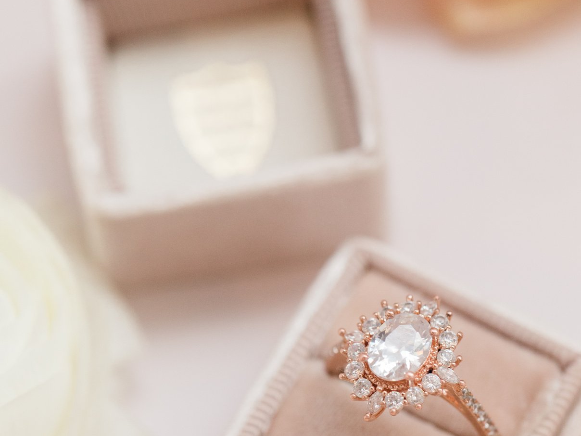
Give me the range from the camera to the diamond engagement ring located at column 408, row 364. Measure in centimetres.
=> I'd say 20.8 centimetres.
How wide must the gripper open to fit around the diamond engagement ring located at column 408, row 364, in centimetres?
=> About 1.7 centimetres.
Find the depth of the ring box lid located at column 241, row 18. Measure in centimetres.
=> 25.5 centimetres from the camera.
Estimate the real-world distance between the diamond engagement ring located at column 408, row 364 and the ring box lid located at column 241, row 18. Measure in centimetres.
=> That's roughly 7.5 centimetres.
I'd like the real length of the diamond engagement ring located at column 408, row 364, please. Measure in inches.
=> I'd say 0.9 inches.
